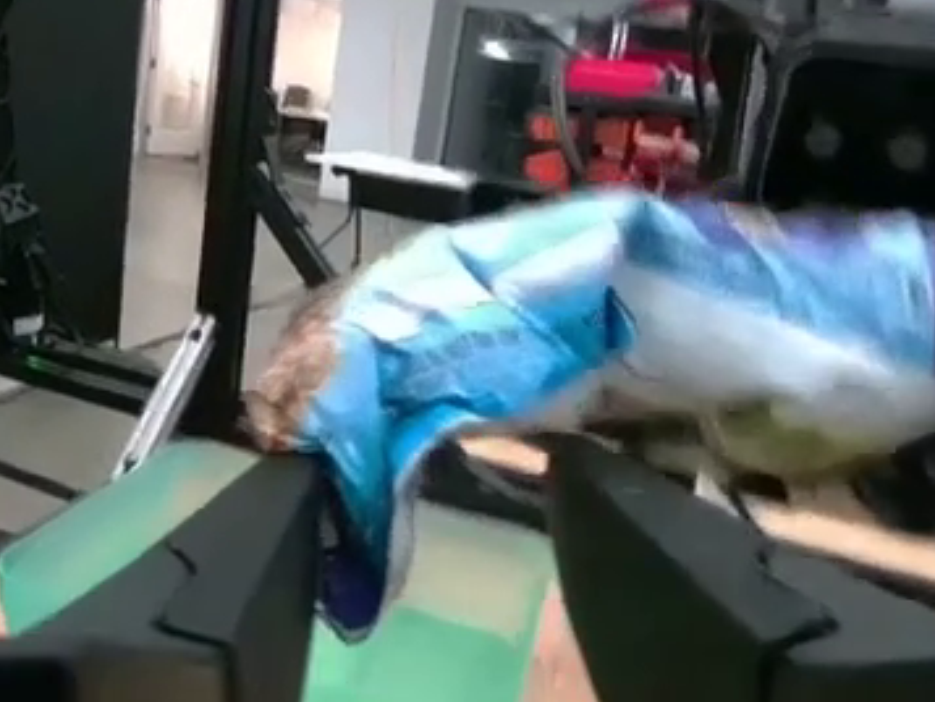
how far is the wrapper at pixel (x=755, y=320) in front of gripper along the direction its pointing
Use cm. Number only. 2.7
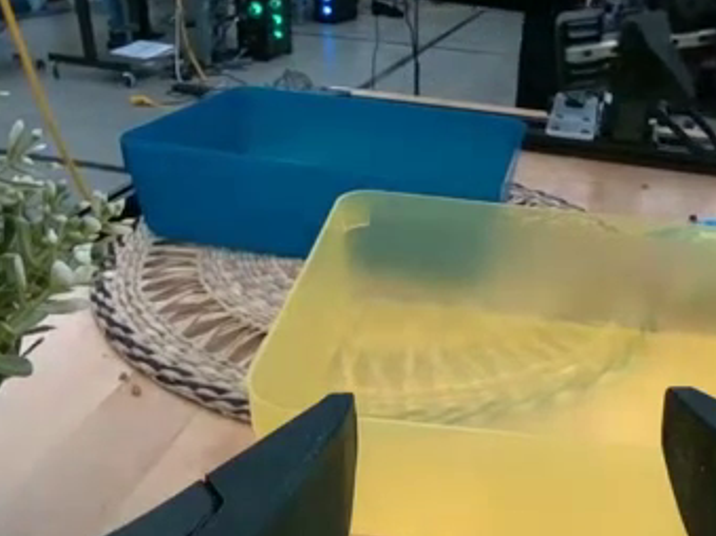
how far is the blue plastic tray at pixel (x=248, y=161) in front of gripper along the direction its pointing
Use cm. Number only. 33.2
